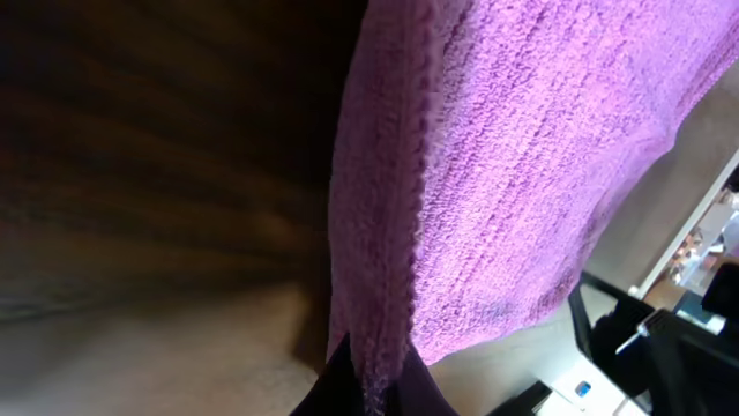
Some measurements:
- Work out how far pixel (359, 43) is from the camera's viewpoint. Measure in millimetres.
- That's 71 millimetres.
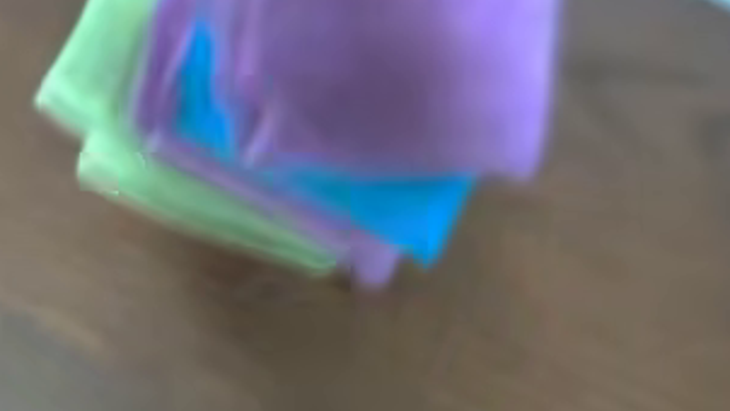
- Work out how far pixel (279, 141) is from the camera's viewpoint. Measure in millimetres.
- That's 287 millimetres.
